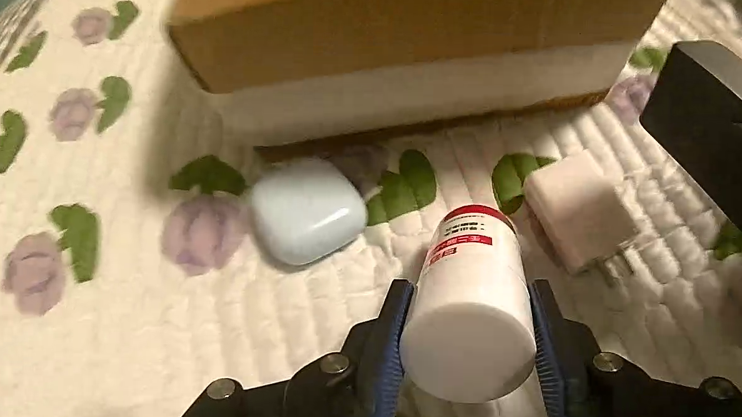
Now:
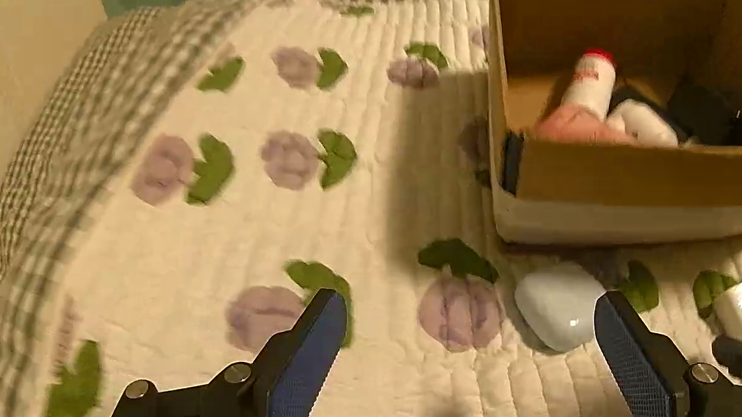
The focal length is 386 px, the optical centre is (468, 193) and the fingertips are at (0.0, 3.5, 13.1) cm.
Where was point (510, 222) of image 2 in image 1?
[233, 124]
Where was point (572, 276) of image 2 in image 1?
[307, 176]
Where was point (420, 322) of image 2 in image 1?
[161, 249]
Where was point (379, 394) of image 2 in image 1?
[114, 328]
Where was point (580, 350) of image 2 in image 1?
[326, 264]
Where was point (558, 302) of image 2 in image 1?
[284, 209]
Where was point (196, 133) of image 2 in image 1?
[0, 111]
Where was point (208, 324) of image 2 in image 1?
out of view
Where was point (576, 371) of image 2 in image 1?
[314, 290]
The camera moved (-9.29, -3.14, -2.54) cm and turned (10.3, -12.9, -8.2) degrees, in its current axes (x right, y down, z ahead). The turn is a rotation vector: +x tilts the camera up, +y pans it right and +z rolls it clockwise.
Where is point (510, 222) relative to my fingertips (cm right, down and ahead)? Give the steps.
In image 1: (233, 124)
Lens distortion: too large to triangulate
Depth ≈ 20.6 cm
Right of the camera = (x − centre x) × depth / focal length = (510 − 468) × 20.6 / 386 = 2.2 cm
Down from the camera = (y − centre y) × depth / focal length = (222 − 193) × 20.6 / 386 = 1.5 cm
Offset = (right, down, depth) − fingertips = (2.2, 1.5, 20.6) − (0.0, 3.5, 13.1) = (2.2, -2.0, 7.5) cm
Between the fingers? no
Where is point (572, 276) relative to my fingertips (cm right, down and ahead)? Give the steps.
In image 1: (307, 176)
Lens distortion: small
With the camera's turn undone = (307, 176) rotated by (-10.3, 12.9, 8.2) degrees = (400, 229)
Shift in x = 400 − 572 = -172 px
Pixels from centre = 400 − 468 = -68 px
Depth = (focal length × move right − pixels from centre × move ahead) / shift = (386 × (-9.29) − (-68) × (-2.54)) / (-172) = (-3585.94 − 172.72) / (-172) = -3758.66 / (-172) = 21.9 cm
Right of the camera ≈ 6.2 cm
Down from the camera ≈ 4.9 cm
Offset = (right, down, depth) − fingertips = (6.2, 4.9, 21.9) − (0.0, 3.5, 13.1) = (6.2, 1.4, 8.8) cm
Between the fingers? no
